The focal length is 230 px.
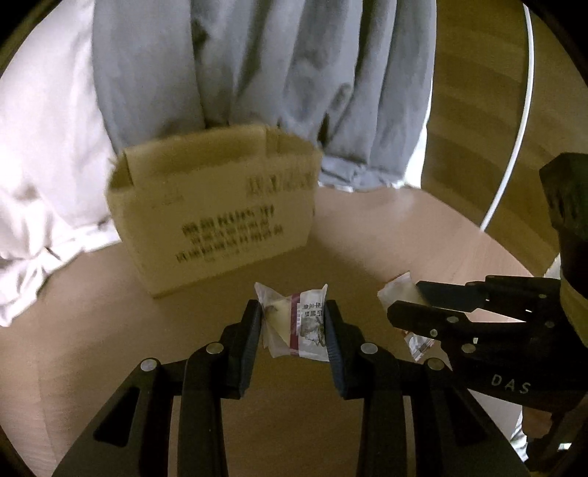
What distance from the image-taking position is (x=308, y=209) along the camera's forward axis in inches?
11.03

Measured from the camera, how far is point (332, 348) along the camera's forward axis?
87 mm

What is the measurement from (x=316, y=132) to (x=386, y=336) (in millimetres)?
424

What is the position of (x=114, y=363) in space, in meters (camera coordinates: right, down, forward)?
(-0.192, 0.126, 0.166)

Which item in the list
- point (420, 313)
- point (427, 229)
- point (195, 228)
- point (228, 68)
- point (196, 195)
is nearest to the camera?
point (420, 313)

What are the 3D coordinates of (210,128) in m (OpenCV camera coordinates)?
(-0.135, -0.201, 0.323)

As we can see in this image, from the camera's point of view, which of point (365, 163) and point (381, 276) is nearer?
point (381, 276)

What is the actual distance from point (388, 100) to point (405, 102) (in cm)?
3.9

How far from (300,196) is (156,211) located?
0.157 meters

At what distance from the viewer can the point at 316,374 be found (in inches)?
7.73

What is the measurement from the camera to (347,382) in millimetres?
63

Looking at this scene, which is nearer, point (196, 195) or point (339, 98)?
point (196, 195)

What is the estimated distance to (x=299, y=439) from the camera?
145 millimetres

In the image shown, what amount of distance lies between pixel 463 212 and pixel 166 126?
0.710 m

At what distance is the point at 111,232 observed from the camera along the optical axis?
1.007ft

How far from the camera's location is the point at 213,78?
0.814 ft

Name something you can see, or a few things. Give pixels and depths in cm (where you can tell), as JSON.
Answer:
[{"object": "maroon label", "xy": [297, 323], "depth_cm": 11.4}, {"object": "round wooden table", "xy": [422, 235], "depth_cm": 39.7}, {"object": "white cable", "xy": [525, 110]}]

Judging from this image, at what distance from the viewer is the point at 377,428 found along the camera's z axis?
4.1 centimetres
